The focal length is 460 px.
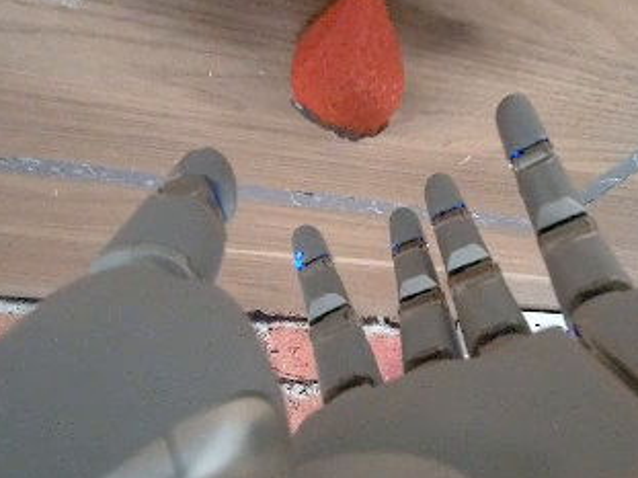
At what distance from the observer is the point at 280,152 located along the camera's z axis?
0.258m

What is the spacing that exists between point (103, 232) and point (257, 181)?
0.141 m

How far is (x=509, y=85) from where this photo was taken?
0.662 ft

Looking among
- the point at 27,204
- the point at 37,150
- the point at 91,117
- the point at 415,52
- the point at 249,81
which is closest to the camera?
the point at 415,52

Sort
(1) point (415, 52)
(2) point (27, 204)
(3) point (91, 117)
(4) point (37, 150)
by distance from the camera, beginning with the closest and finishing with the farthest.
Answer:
(1) point (415, 52)
(3) point (91, 117)
(4) point (37, 150)
(2) point (27, 204)

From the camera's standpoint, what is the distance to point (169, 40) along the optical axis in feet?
0.633

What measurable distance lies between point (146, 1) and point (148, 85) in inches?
1.75

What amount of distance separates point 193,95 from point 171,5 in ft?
0.149

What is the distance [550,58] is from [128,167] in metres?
0.226

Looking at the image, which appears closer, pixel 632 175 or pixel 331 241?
pixel 632 175

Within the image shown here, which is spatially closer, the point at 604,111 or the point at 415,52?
the point at 415,52

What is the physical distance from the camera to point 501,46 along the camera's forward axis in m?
0.182

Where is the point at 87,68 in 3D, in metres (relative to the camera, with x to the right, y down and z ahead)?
(-0.096, -0.066, 0.211)

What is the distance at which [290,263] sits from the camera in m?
0.404

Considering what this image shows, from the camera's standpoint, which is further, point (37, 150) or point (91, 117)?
point (37, 150)

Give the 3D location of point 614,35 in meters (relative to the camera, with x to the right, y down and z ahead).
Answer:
(0.119, -0.075, 0.174)

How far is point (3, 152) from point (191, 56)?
0.454ft

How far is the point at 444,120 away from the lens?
0.225 metres

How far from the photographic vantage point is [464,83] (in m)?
0.203

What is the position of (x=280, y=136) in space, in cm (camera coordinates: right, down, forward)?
(-1.9, -4.9, 24.5)

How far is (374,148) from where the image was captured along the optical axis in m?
0.250

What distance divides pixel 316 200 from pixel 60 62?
148 millimetres

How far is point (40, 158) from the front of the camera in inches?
10.75
